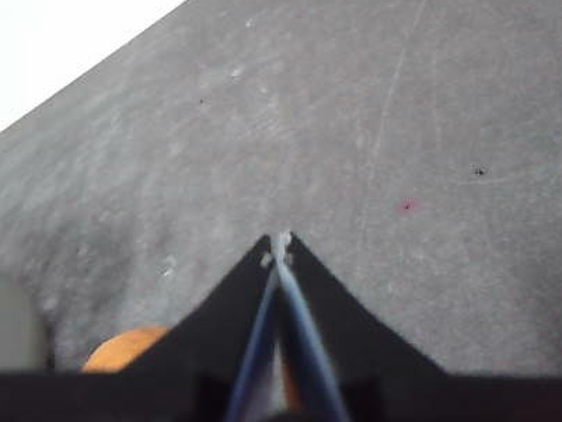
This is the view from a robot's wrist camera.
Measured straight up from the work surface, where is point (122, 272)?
0.000 meters
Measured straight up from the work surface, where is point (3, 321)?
0.056 meters
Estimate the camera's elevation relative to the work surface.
0.203 meters
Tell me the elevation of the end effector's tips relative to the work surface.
0.121 meters
